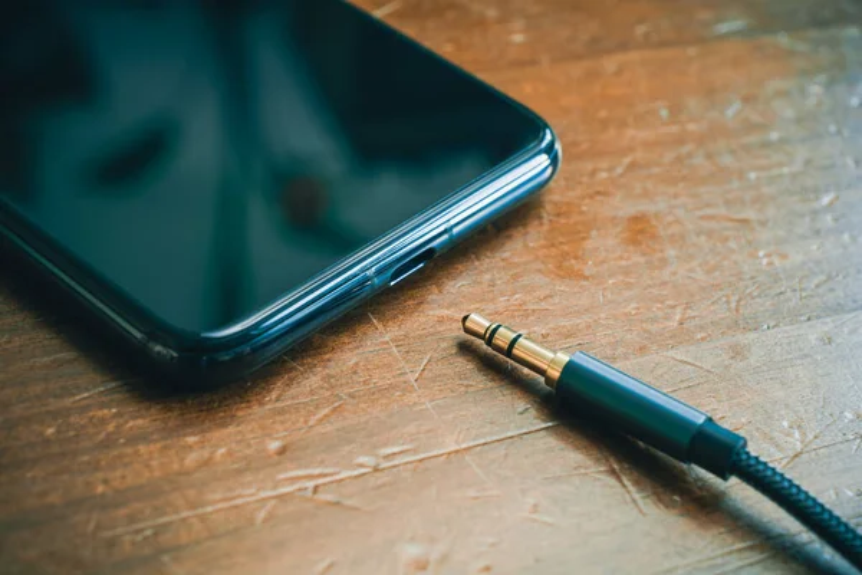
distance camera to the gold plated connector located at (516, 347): 7 inches.
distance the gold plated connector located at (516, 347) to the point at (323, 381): 1 inch.
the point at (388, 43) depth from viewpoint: 9 inches.
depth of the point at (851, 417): 8 inches.
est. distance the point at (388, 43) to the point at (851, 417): 3 inches.
